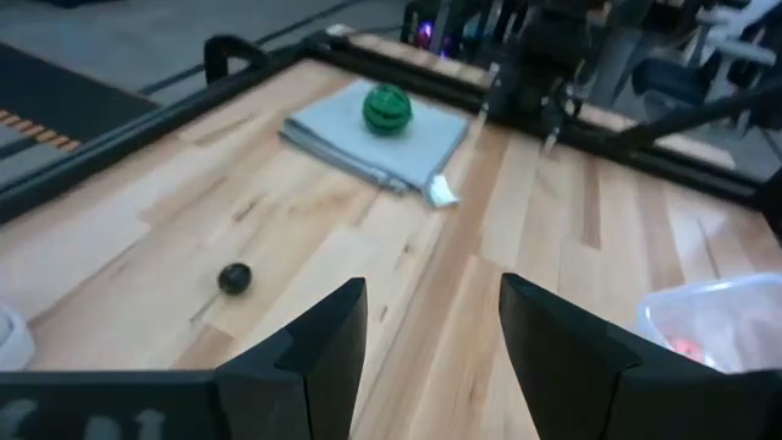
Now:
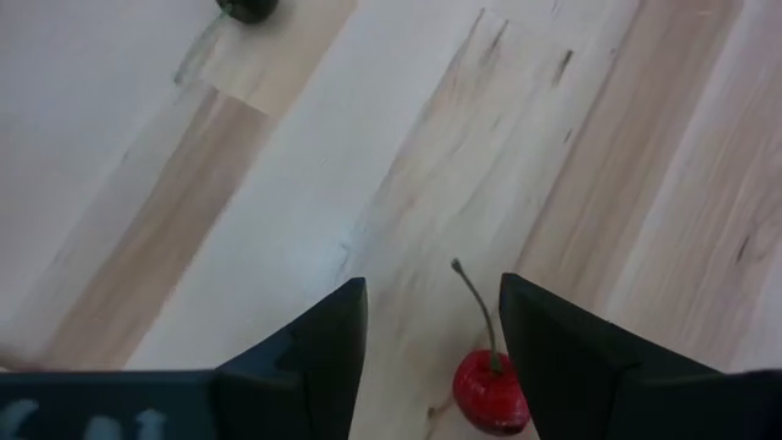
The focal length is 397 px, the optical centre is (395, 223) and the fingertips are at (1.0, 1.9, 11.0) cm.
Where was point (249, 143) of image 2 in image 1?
[223, 351]
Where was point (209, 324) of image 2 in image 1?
out of view
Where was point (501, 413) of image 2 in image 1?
out of view
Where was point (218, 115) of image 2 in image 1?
[209, 337]
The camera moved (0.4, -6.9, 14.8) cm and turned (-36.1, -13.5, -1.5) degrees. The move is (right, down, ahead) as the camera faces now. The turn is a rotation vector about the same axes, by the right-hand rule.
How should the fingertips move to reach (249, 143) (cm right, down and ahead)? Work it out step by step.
Same point in image 1: (223, 351)
Lens distortion: small
With the camera's turn undone = (223, 351) rotated by (36.1, 13.5, 1.5) degrees = (328, 88)
Parallax in x = 328 - 249 = 79 px
Pixels from centre = 328 - 395 = -67 px
Depth = (focal length * move right - pixels from centre * move ahead) / parallax = (397 * 0.4 - (-67) * 14.8) / 79 = (158.8 - (-991.6)) / 79 = 1150.4 / 79 = 14.6 cm
Right of the camera = (x - centre x) * depth / focal length = (249 - 395) * 14.6 / 397 = -5.4 cm
Down from the camera = (y - centre y) * depth / focal length = (143 - 223) * 14.6 / 397 = -2.9 cm
Offset = (right, down, depth) - fingertips = (-5.4, -2.9, 14.6) - (1.0, 1.9, 11.0) = (-6.4, -4.8, 3.6) cm
Would closing now pinch that exact spot? no
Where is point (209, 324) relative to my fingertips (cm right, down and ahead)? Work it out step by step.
Same point in image 1: out of view, so can't triangulate
Depth by eye ≈ 13.2 cm
Right of the camera = (x - centre x) * depth / focal length = (209 - 395) * 13.2 / 397 = -6.2 cm
Down from the camera = (y - centre y) * depth / focal length = (324 - 223) * 13.2 / 397 = 3.4 cm
Offset = (right, down, depth) - fingertips = (-6.2, 3.4, 13.2) - (1.0, 1.9, 11.0) = (-7.2, 1.5, 2.2) cm
Would closing now pinch that exact spot? no
